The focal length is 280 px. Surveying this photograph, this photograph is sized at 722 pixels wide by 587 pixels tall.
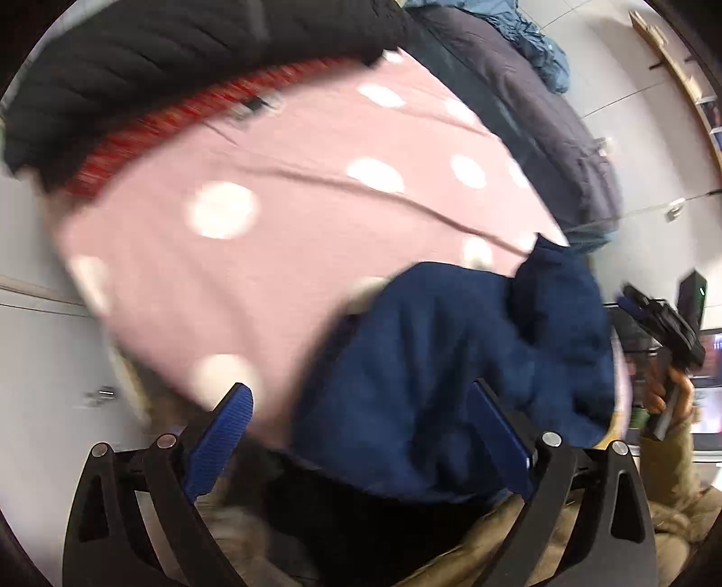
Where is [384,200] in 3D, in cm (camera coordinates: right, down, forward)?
(3.2, -13.5, 34.4)

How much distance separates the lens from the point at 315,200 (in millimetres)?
307

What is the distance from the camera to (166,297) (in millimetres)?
226

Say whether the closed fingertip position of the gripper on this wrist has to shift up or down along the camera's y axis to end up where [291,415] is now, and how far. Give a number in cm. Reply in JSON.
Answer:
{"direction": "down", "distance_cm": 8.5}

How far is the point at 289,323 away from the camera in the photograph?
0.284 m

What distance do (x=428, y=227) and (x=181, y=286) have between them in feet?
1.032

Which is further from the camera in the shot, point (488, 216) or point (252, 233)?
point (488, 216)

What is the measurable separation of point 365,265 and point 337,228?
2.18 inches

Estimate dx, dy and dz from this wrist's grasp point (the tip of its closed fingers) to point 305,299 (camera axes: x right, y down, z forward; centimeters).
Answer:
(-5.8, -4.0, 16.5)

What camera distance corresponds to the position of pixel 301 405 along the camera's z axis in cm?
27.6

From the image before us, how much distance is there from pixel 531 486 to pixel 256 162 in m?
0.352

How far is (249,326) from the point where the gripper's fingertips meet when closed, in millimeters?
173

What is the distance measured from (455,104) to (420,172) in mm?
263

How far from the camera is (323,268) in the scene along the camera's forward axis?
0.309m

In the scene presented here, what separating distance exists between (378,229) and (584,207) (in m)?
1.002

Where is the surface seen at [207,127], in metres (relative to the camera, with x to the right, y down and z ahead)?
(-0.187, -0.216, 0.251)

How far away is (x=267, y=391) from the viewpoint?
0.877ft

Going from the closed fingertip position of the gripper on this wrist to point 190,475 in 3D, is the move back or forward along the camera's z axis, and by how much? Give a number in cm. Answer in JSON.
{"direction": "back", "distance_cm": 7.3}

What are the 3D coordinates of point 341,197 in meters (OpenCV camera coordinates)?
(-0.022, -0.129, 0.321)

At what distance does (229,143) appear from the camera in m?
0.263

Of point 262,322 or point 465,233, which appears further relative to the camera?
point 465,233

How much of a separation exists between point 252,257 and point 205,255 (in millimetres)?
50

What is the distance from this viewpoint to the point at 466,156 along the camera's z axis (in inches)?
16.87

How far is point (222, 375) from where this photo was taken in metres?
0.249

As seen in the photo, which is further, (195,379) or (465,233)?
(465,233)
